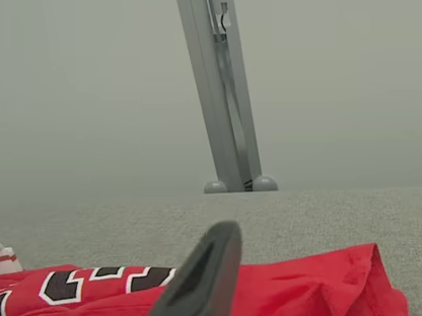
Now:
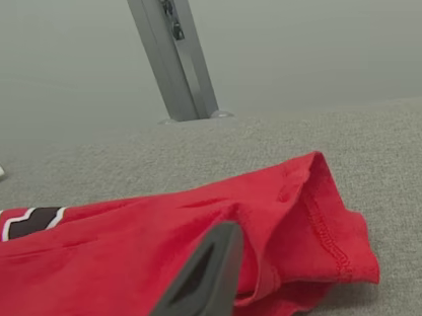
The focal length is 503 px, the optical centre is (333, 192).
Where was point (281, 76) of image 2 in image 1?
[319, 150]
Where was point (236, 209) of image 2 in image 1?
[320, 288]
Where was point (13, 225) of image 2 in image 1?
[134, 280]
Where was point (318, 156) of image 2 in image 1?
[374, 246]
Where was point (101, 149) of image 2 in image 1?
[179, 214]
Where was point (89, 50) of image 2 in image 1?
[154, 116]
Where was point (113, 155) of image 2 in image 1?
[189, 221]
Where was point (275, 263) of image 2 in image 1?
out of view
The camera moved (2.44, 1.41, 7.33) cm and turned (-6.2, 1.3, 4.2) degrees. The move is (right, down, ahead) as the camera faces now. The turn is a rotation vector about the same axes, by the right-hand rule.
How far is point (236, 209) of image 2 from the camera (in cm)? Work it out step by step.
In image 1: (320, 288)
Lens distortion: small
Without the rotation = (320, 288) rotated by (6.2, -1.3, -4.2) degrees = (314, 234)
Disparity in x = 314 - 236 = 78 px
Pixels from centre = 314 - 333 = -19 px
Depth = (focal length · move right - pixels from centre · move ahead) / disparity = (503 · 2.44 - (-19) · 7.33) / 78 = (1227.32 - (-139.27)) / 78 = 1366.59 / 78 = 17.5 cm
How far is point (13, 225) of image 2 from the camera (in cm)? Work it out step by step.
In image 1: (134, 280)
Lens distortion: small
Without the rotation = (134, 280) rotated by (6.2, -1.3, -4.2) degrees = (129, 240)
Disparity in x = 129 - 13 = 116 px
Pixels from centre = 129 - 333 = -204 px
Depth = (focal length · move right - pixels from centre · move ahead) / disparity = (503 · 2.44 - (-204) · 7.33) / 116 = (1227.32 - (-1495.32)) / 116 = 2722.64 / 116 = 23.5 cm
